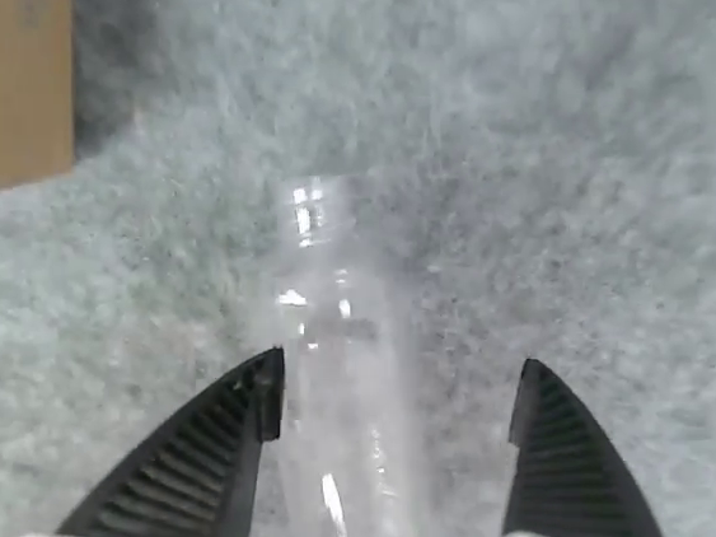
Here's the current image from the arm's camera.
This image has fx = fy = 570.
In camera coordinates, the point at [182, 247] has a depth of 16.3 cm.
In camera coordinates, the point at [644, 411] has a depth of 19.1 cm.
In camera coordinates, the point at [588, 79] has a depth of 16.0 cm.
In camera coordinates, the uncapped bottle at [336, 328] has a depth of 17.4 cm.
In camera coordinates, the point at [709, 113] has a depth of 16.6 cm.
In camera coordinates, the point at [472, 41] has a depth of 15.5 cm.
